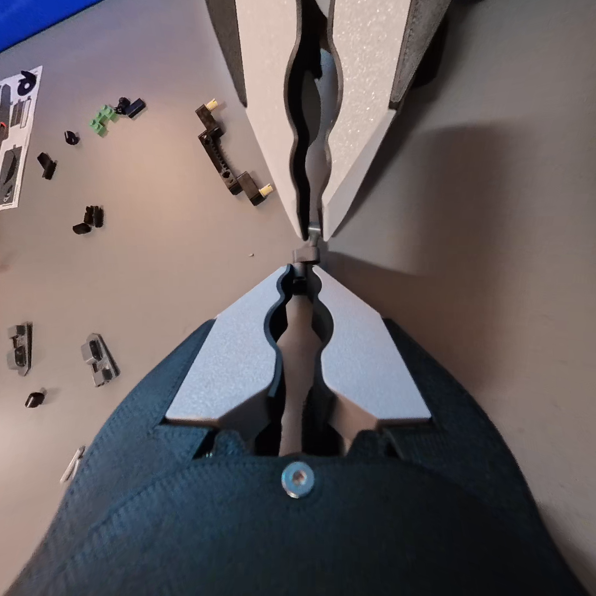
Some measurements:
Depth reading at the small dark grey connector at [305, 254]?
14 cm, roughly.

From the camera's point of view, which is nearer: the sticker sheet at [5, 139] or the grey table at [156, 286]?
the grey table

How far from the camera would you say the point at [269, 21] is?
10 cm from the camera.

